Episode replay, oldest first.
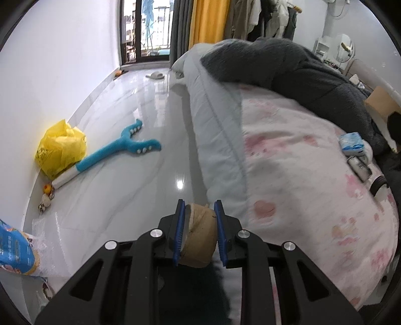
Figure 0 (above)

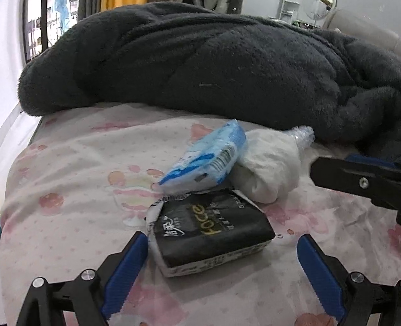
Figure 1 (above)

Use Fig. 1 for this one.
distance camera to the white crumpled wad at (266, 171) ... 14.1 centimeters
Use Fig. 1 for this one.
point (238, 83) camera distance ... 23.0 centimeters
